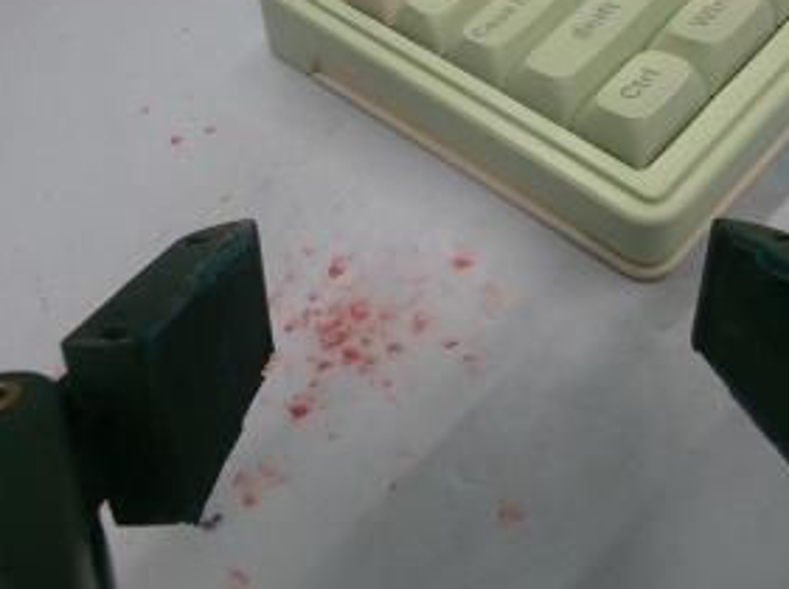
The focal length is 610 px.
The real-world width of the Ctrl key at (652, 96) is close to 2 centimeters.
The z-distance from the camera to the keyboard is 12 centimeters.
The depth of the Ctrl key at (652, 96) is 12 centimeters.
